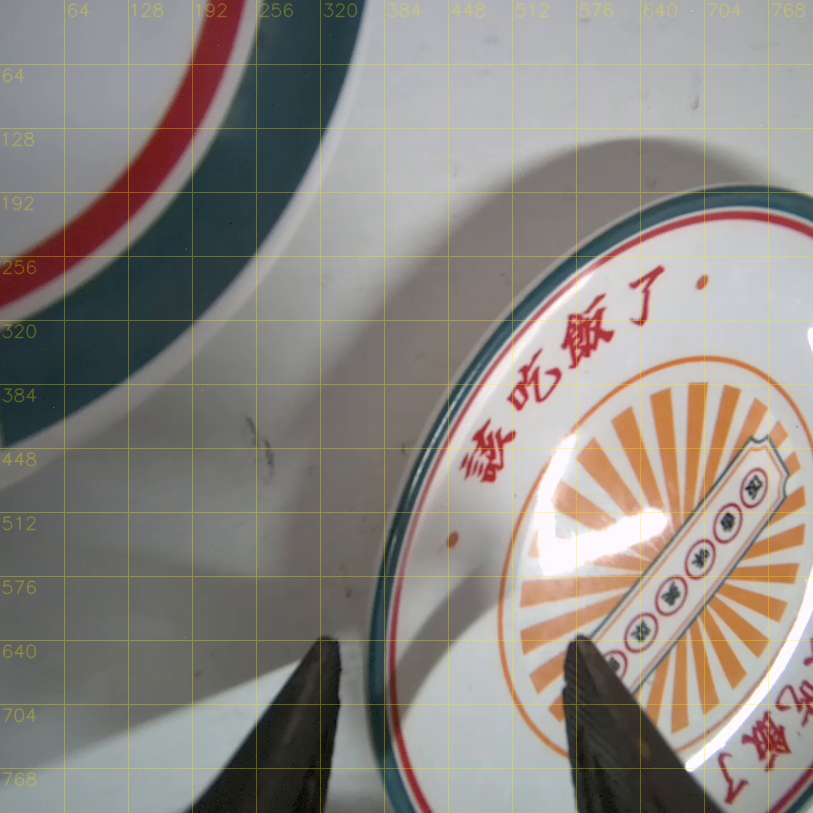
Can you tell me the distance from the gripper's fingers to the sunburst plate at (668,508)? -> approx. 7.0 cm
